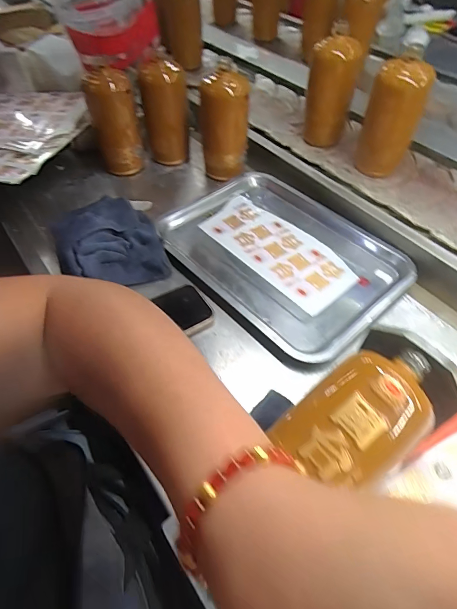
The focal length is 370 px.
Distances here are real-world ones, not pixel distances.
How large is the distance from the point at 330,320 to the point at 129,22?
0.60 metres

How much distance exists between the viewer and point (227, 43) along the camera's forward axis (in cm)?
105.4

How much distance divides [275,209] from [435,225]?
0.845 feet

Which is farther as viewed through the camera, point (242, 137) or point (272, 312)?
point (242, 137)

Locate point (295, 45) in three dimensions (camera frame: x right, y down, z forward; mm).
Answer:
(211, -821, 1162)

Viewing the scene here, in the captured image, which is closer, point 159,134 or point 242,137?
point 242,137

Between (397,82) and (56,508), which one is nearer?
(56,508)

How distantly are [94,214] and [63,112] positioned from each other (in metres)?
0.29

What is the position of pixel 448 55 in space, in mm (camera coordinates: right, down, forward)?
(662, -752, 1105)

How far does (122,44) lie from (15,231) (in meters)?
0.36

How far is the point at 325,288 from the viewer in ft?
1.76

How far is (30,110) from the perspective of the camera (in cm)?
71.0

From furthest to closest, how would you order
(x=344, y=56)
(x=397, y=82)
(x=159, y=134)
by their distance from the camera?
(x=159, y=134) > (x=344, y=56) > (x=397, y=82)

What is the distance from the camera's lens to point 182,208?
61.4cm

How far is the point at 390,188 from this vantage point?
0.63 metres

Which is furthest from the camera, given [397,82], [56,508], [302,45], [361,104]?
[302,45]

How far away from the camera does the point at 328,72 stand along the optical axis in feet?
2.18

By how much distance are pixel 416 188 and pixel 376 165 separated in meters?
0.08

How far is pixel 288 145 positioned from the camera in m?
0.72

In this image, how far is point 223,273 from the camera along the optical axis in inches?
21.25

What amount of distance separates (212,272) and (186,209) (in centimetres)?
13.5

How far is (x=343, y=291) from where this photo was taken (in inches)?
20.93

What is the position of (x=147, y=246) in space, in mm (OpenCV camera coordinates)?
(-122, -87, 550)
